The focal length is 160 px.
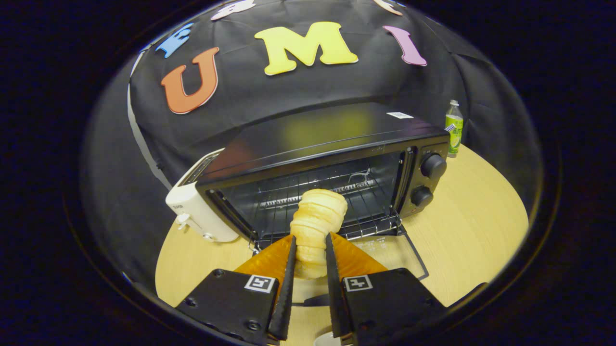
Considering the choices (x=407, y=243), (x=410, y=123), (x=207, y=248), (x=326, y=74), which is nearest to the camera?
(x=410, y=123)

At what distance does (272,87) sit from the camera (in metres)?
0.438

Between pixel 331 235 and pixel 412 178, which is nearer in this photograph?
pixel 331 235

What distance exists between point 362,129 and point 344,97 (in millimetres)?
408

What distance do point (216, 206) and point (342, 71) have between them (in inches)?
23.13

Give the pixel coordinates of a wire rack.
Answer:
[278,204]

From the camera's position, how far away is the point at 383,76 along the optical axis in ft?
1.409

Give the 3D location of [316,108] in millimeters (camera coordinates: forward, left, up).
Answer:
(495, -16, 270)

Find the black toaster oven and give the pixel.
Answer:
(332, 164)

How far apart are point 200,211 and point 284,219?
0.146 meters

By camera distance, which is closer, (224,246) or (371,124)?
(371,124)

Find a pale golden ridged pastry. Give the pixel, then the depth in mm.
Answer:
[316, 222], 137 mm

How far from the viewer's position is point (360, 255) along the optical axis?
95 millimetres

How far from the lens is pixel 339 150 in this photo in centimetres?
13.2

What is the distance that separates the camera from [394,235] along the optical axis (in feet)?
0.645

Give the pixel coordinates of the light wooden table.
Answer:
[477, 216]

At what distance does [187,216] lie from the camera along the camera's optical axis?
0.188 metres

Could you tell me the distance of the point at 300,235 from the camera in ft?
0.426

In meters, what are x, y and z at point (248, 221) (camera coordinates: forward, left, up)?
(0.217, 0.099, -0.083)

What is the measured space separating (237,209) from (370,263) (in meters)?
0.187

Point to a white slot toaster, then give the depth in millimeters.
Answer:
[197, 211], 193 millimeters

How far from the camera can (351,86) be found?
458 mm

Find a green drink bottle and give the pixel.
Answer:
(454, 128)
